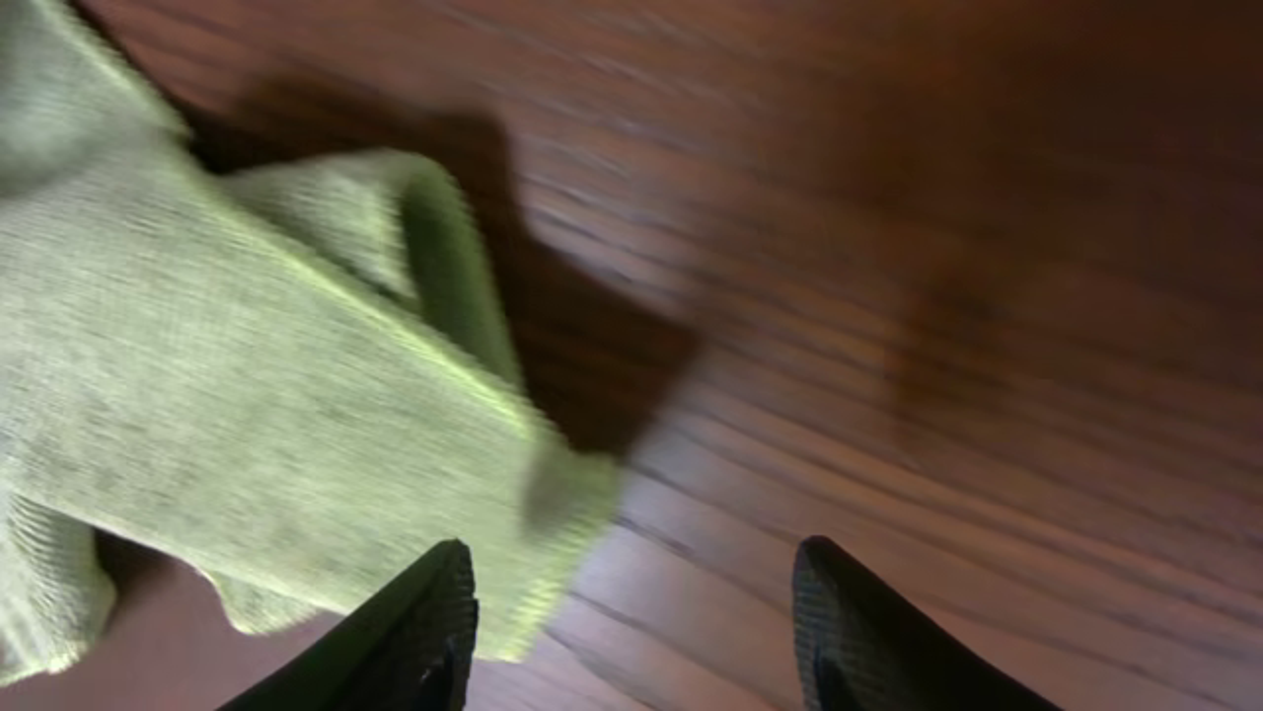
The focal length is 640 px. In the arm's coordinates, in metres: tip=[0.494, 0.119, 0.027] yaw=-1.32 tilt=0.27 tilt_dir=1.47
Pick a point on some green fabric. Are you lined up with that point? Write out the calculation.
Green fabric: pixel (269, 417)
Spot straight below the gripper: (671, 471)
Gap right in the image ≈ -0.073 m
Gap up in the image ≈ 0.013 m
Image right, in the arm's axes = (cos(yaw), sin(yaw)) = (cos(-1.32), sin(-1.32)) = (0.248, -0.969)
Image up, in the arm's axes = (-sin(yaw), cos(yaw)) = (0.969, 0.248)
Move = gap right * image right + gap up * image up = -0.073 * (0.248, -0.969) + 0.013 * (0.969, 0.248) = (-0.006, 0.074) m
Target = tip + move = (0.494, 0.119) + (-0.006, 0.074) = (0.488, 0.193) m
Length of the move = sqrt((-0.006)^2 + 0.074^2) = 0.074 m
Lined up (within 0.02 m)? 0.074 >= 0.02, so no
